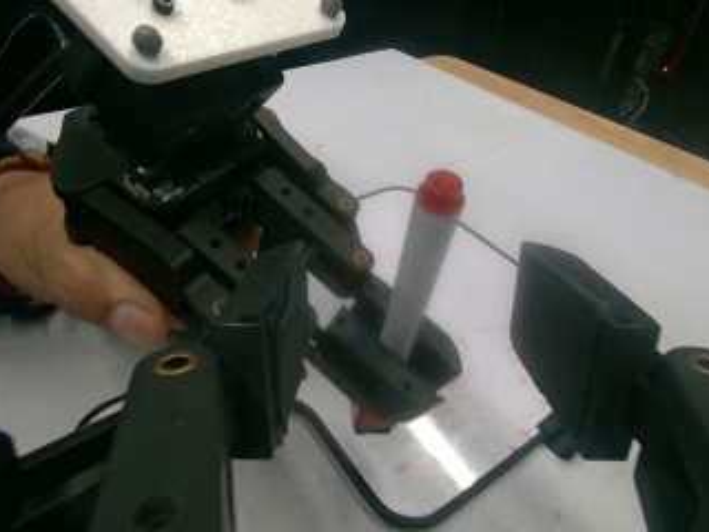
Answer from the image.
Q1. In terms of depth, which comes first from the camera: pixel column 468, row 360 or pixel column 185, row 134?
A1. Looks like pixel column 185, row 134.

Q2. What distance separates the white marker at column 415, row 271 from the camera?
A2. Around 118 mm.

Q3. How far does pixel column 535, row 446 lie from the point of view of this shot?
A3. Looks like 207 mm.

Q4. What depth does the camera see pixel column 89, row 446 at?
A4. It's about 69 mm away.

Q5. What distance is pixel column 122, row 167 from the camera at?
A5. It's about 140 mm away.

Q6. distance camera pixel column 495, row 227
A6. Roughly 333 mm from the viewpoint.

